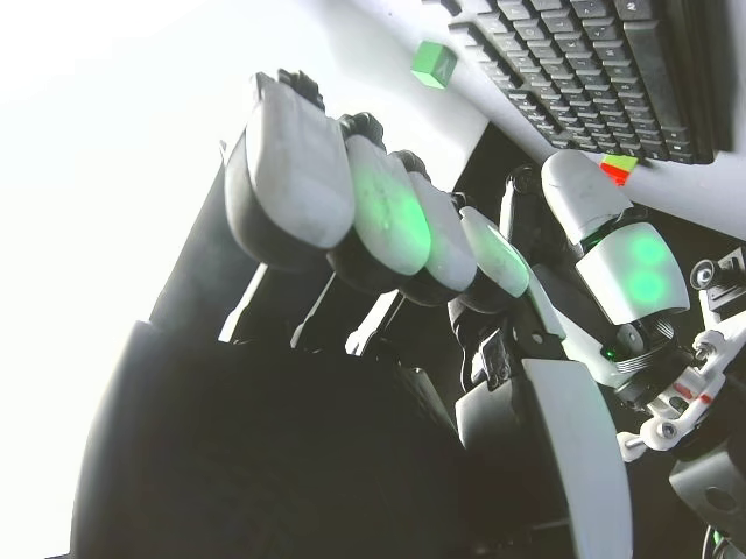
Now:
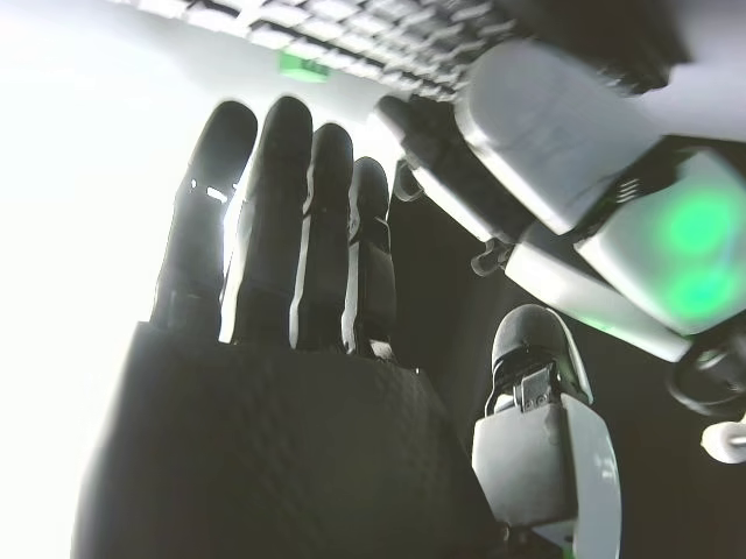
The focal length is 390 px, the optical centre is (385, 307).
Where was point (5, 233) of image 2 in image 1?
[140, 90]
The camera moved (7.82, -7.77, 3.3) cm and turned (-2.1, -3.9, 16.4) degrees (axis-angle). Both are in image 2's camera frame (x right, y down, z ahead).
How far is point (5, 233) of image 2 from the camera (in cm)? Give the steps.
Same point in image 1: (140, 90)
Lens distortion: too large to triangulate
Depth by eye ≈ 31.7 cm
